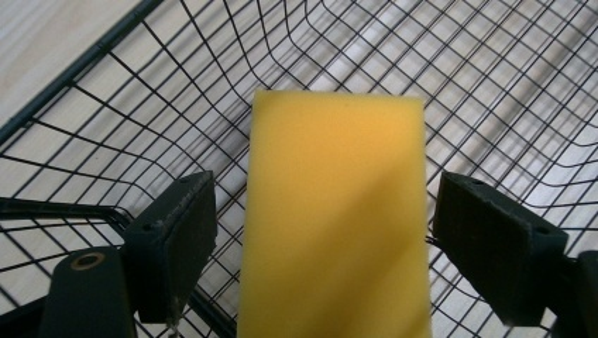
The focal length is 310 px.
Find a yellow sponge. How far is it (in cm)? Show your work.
Location: (334, 266)
Opposite edges: (247, 214), (423, 214)
Size in pixels = 423 − 247 = 176 px
True size ≈ 6.5 cm
Distance from the camera = focal length × true size ÷ size in pixels = 310 × 6.5 ÷ 176 = 11.4 cm
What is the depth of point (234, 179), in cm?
15.0
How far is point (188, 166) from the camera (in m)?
0.149
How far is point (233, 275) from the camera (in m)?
0.142
